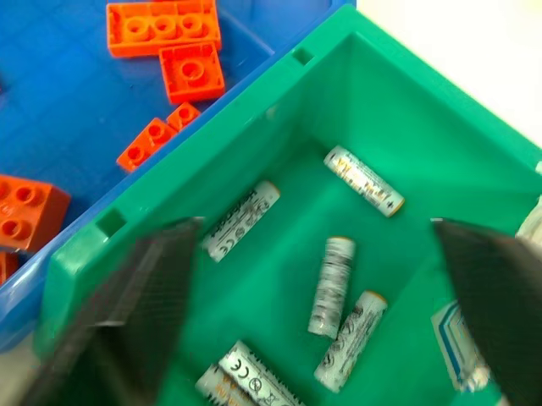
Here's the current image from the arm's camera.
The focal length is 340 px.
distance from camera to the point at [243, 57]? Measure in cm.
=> about 21.1 cm
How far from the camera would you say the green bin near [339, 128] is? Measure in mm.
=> about 194 mm
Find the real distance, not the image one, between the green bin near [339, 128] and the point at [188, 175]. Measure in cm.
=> about 11.4 cm
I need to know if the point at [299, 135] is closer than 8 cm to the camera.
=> no
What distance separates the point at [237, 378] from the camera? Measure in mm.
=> about 160 mm
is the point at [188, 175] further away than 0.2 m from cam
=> no
